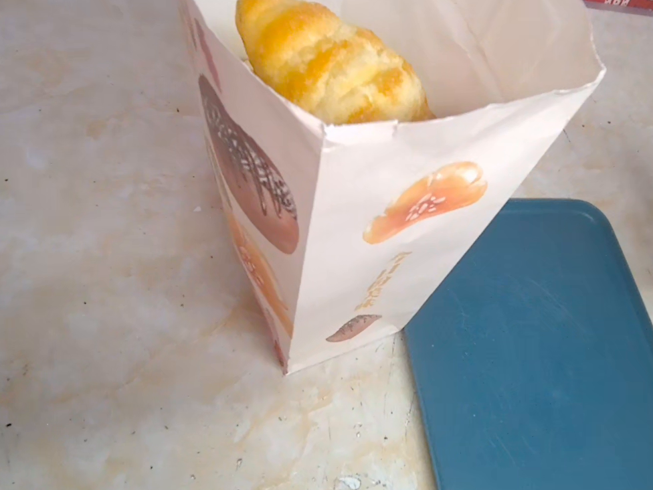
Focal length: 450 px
**Tell me the distance from the viewpoint to the spot at pixel [632, 153].
[A] 21.7 in [B] 13.6 in**
A

**Report the depth value at the spot at pixel [16, 418].
[A] 22.8 in [B] 12.5 in**
B

**What's the distance between the spot at pixel [16, 418] and the spot at pixel [519, 446]?
[A] 14.6 in [B] 10.1 in**
A

**Depth-wise, the spot at pixel [115, 25] or the spot at pixel [479, 447]: which comes first?
[A] the spot at pixel [479, 447] [B] the spot at pixel [115, 25]**
A

**Does the spot at pixel [204, 356] lie beyond 9 in of the camera?
[A] Yes [B] No**
A

**Compute the depth of the spot at pixel [118, 203] in camera coordinates.
[A] 15.8 in [B] 32.5 in**
A

**what's the real distance the spot at pixel [479, 447] to the spot at pixel [204, 356]
[A] 9.1 in [B] 5.1 in**
A

